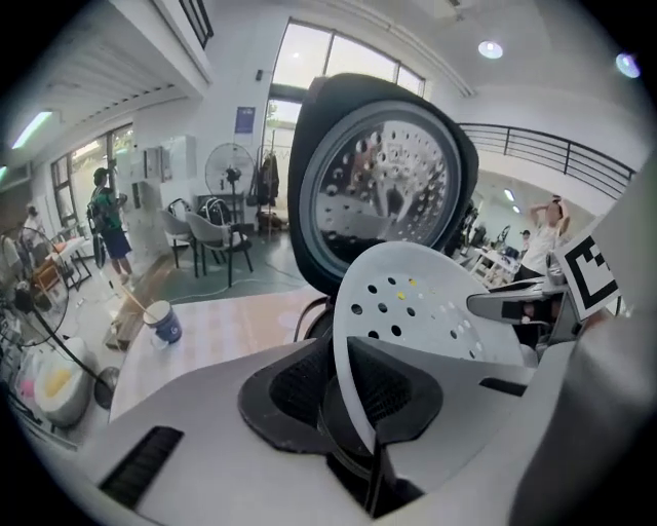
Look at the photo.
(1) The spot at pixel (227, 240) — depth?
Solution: approximately 121.8 centimetres
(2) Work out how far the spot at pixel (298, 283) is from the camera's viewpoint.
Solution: approximately 174.0 centimetres
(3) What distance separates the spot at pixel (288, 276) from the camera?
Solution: approximately 181.3 centimetres
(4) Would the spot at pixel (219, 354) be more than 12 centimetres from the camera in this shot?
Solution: yes
